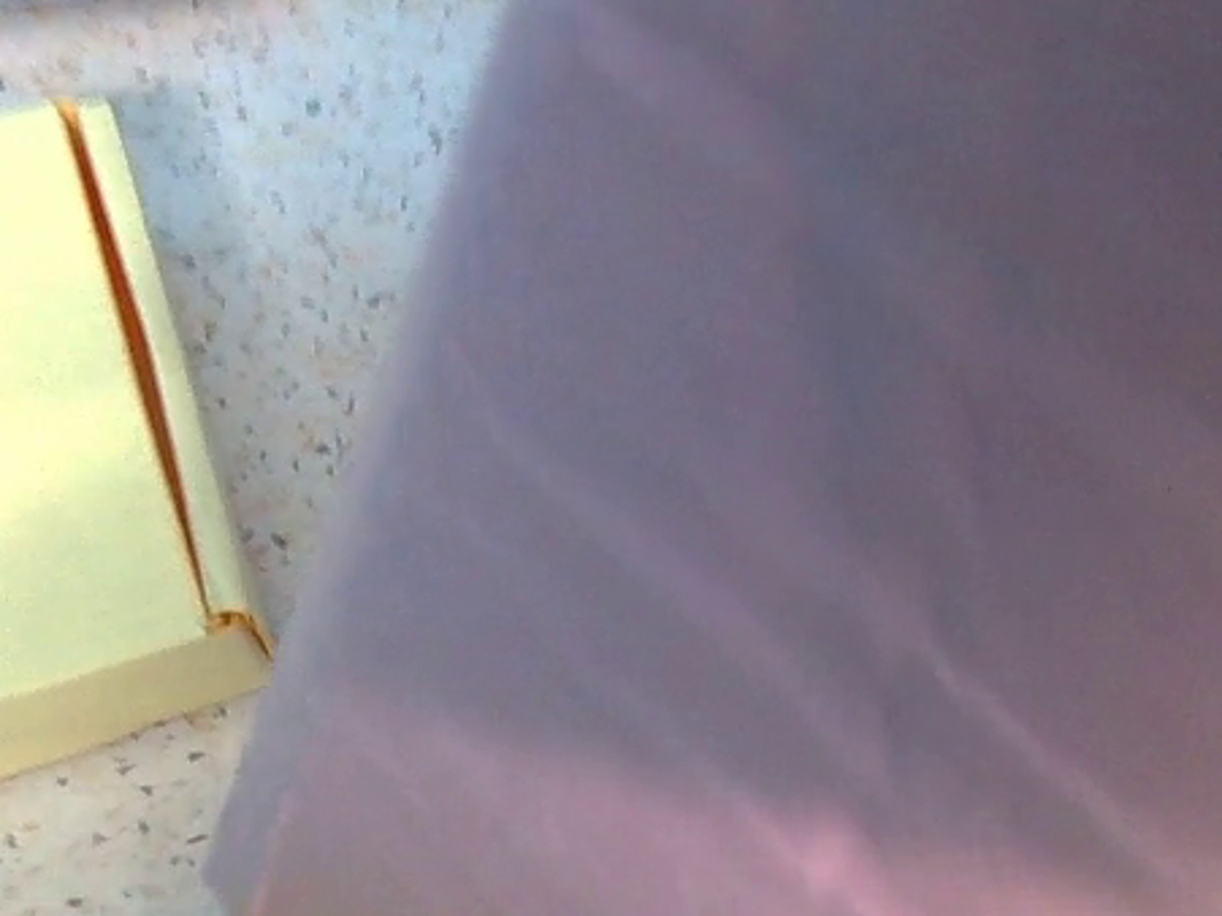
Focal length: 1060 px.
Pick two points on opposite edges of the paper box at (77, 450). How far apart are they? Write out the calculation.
Real size ≈ 11.3 cm
Opposite edges: (77, 107), (77, 749)
Apparent size = 749 - 107 = 642 px
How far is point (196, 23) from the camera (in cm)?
24.2
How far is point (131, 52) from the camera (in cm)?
23.5
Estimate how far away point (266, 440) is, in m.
0.218
